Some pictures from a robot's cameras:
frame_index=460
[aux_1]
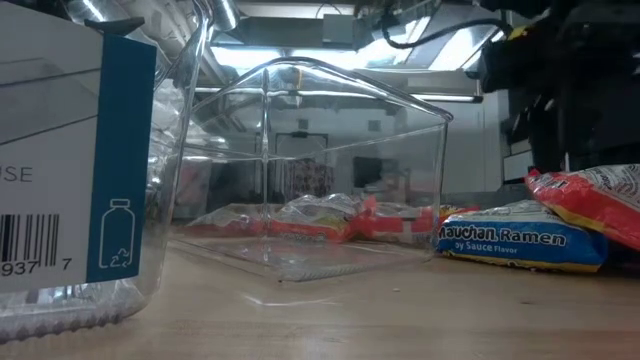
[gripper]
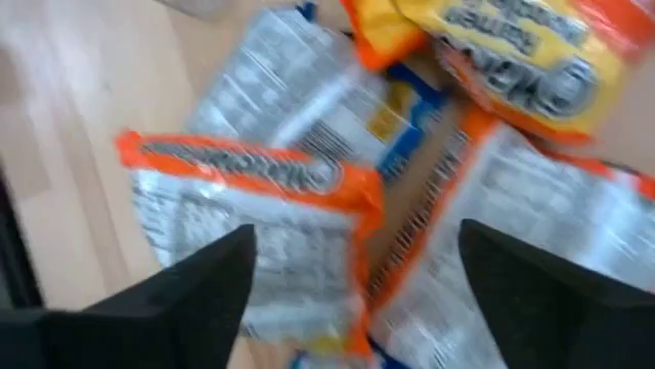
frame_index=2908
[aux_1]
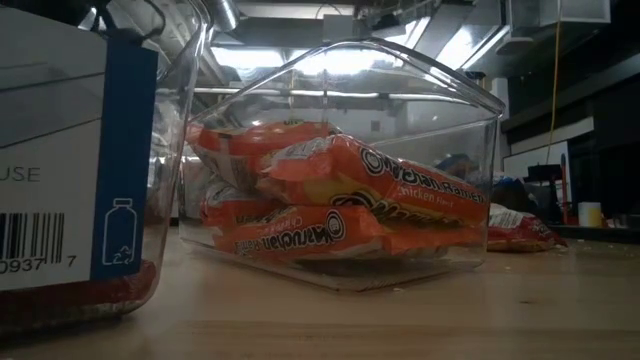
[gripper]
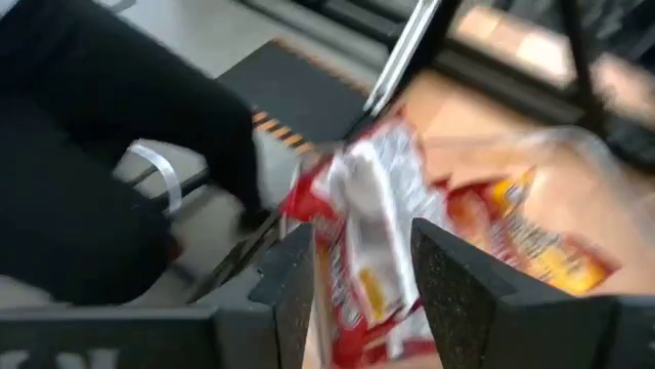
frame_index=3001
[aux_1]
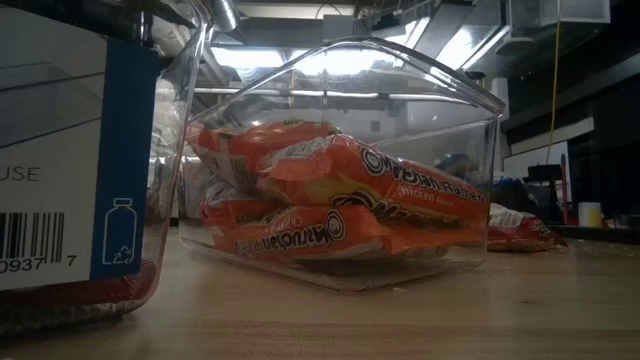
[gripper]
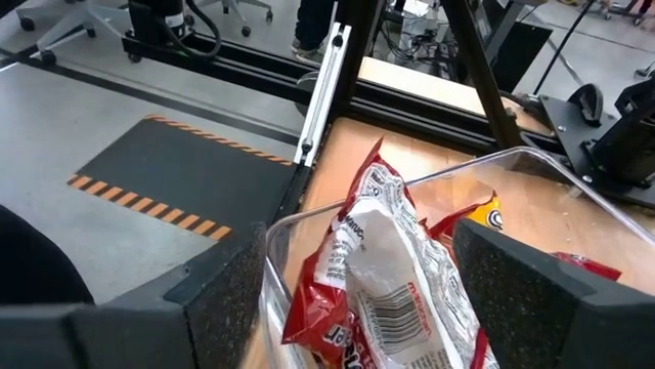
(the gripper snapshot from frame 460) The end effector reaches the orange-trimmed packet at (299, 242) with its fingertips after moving 23 mm to the left, 15 mm down and 25 mm forward.
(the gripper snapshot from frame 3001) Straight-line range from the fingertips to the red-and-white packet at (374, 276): 34 mm.
